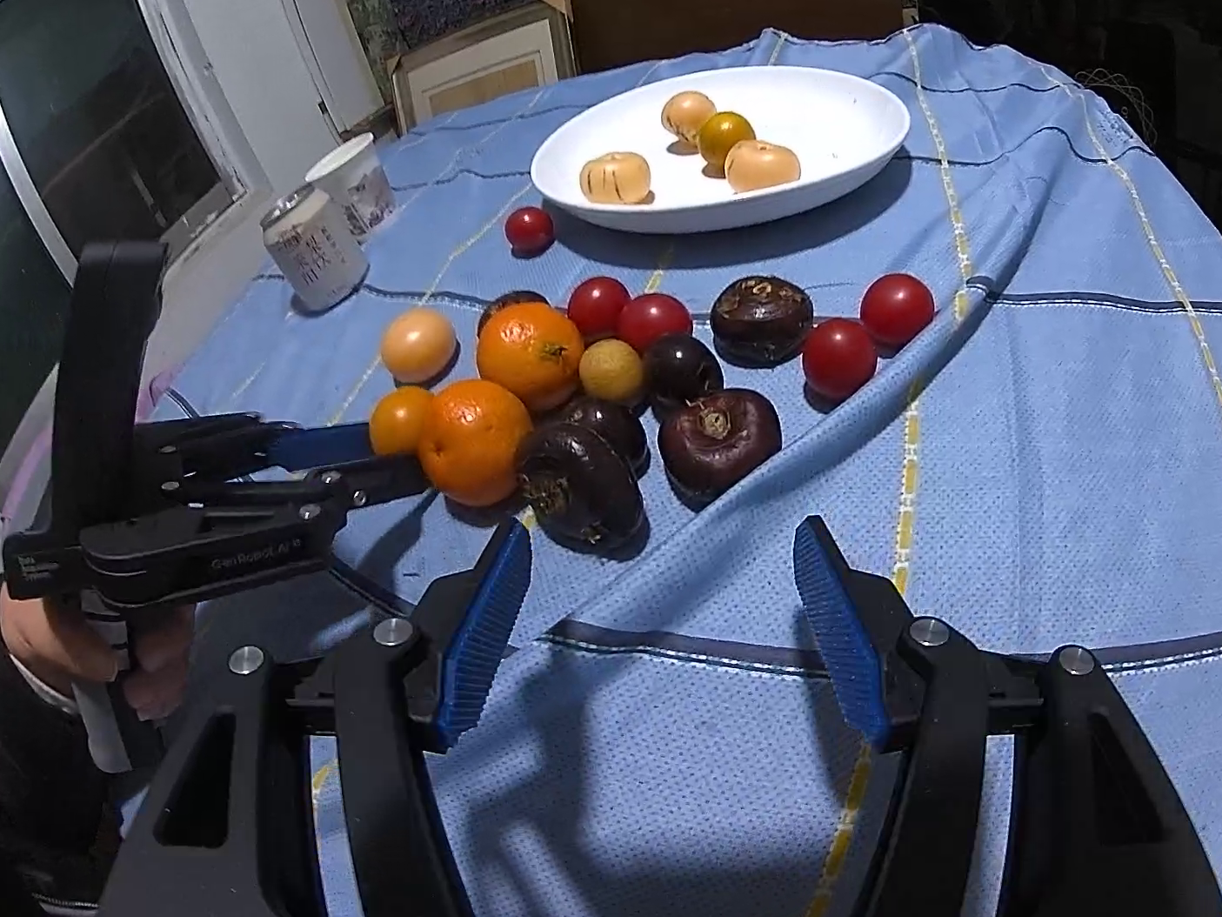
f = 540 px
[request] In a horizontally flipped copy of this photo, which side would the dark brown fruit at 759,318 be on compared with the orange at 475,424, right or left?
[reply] left
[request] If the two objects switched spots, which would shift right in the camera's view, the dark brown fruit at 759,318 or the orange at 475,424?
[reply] the orange
